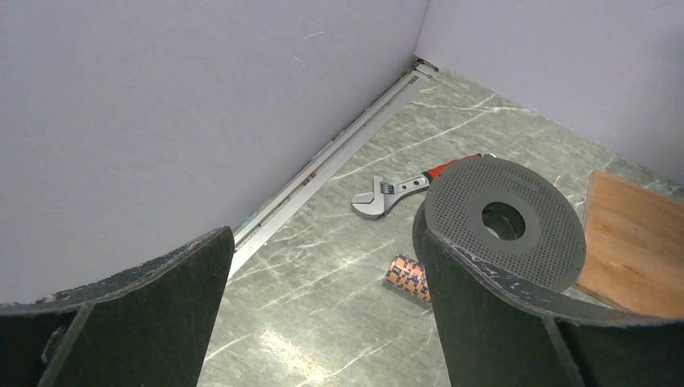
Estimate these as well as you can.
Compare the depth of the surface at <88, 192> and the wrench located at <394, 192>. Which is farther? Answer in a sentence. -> Looking at the surface at <88, 192> and the wrench located at <394, 192>, the one further back is the wrench located at <394, 192>.
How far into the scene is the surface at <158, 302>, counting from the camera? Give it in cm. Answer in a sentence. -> Seen from the camera, the surface at <158, 302> lies at a depth of 8.8 cm.
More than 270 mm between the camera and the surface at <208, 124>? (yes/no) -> yes
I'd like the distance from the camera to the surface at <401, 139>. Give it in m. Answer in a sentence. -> From the viewpoint of this photo, the surface at <401, 139> is 0.579 m away.
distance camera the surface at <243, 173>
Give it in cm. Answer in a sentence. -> In this image, the depth of the surface at <243, 173> is roughly 44.6 cm.
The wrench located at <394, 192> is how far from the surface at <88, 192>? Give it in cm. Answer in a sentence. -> The Euclidean distance from the surface at <88, 192> to the wrench located at <394, 192> measures 36.4 cm.
